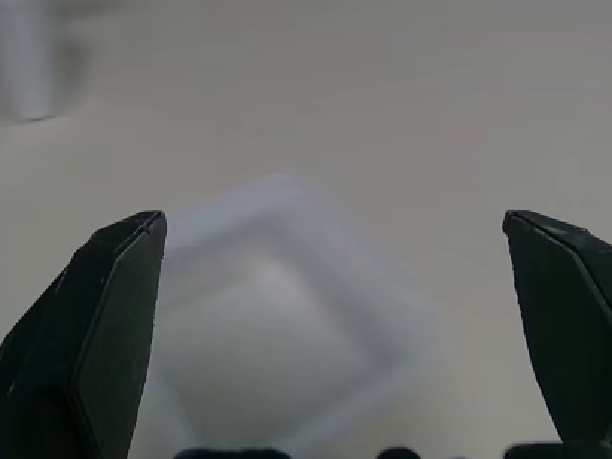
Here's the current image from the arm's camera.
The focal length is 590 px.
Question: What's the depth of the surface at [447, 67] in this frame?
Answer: 468mm

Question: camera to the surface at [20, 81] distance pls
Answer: 364mm

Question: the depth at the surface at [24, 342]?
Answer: 79mm

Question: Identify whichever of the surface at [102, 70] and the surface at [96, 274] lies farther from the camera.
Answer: The surface at [102, 70]

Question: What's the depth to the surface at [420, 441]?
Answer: 217mm

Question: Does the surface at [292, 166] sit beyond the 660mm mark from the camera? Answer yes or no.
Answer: No

